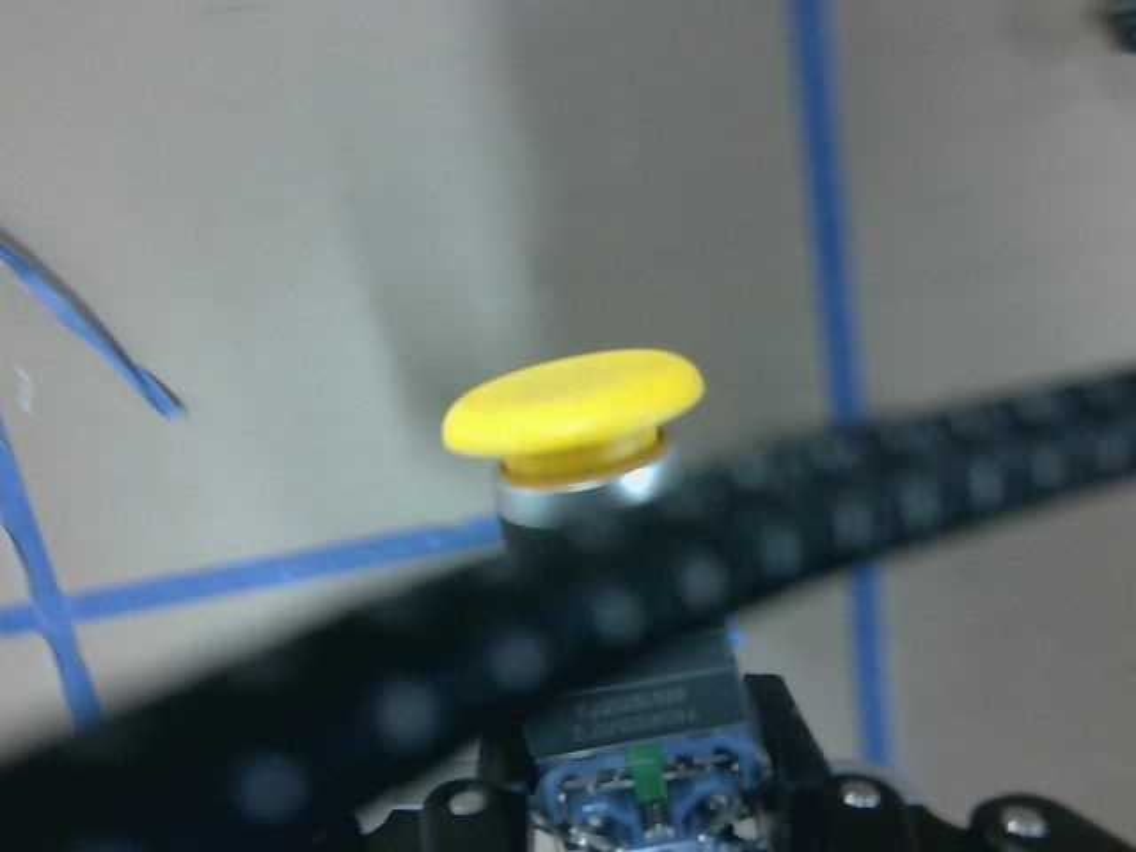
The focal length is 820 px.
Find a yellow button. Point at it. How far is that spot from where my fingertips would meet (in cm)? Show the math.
Where the fingertips would meet: at (636, 724), depth ≈ 16.0 cm
Yellow button: at (577, 418), depth ≈ 14.6 cm
Forward = object depth - fingertip depth = 14.6 - 16.0 = -1.4 cm
Right of the fingertips ≈ -1.2 cm
Down from the fingertips ≈ -5.9 cm
Total distance = sqrt(forward^2 + right^2 + down^2) = sqrt((-1.4)^2 + (-1.2)^2 + (-5.9)^2) = 6.2 cm
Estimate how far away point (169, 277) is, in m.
0.227
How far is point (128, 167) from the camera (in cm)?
22.0
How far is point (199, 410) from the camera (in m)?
0.235
